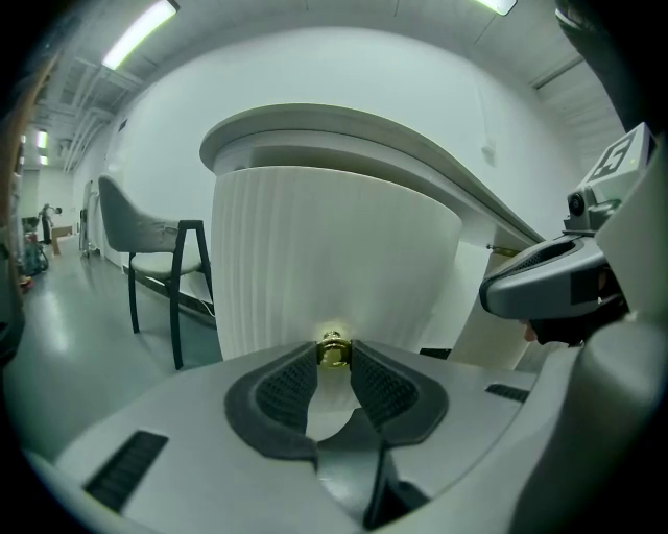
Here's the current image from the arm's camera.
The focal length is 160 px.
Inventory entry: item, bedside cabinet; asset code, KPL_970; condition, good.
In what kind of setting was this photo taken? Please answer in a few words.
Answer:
An indoor room with white walls
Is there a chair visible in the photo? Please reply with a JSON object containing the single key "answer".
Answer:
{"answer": "yes"}
How far is it from pixel column 386, row 151 over to pixel column 365, row 317 (metres)?
Answer:
0.150 m.
Tell me the distance from the camera to pixel column 337, row 220. (Unit: metres)
Answer:
0.111 m.
how far is it the brass knob at column 332, row 352 to pixel column 337, row 220
(Unit: metres)
Answer:
0.098 m.
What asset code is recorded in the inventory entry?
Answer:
The recorded asset code is KPL_970.
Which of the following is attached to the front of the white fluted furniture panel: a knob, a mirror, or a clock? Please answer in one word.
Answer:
Knob
